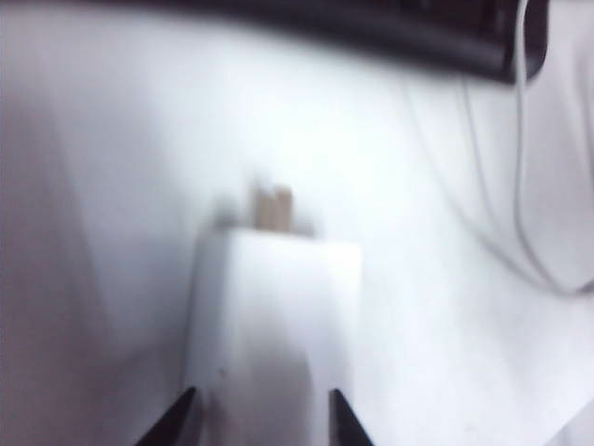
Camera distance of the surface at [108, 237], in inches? About 4.6 in.
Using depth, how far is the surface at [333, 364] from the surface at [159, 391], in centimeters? Around 5.0 cm, point to point.
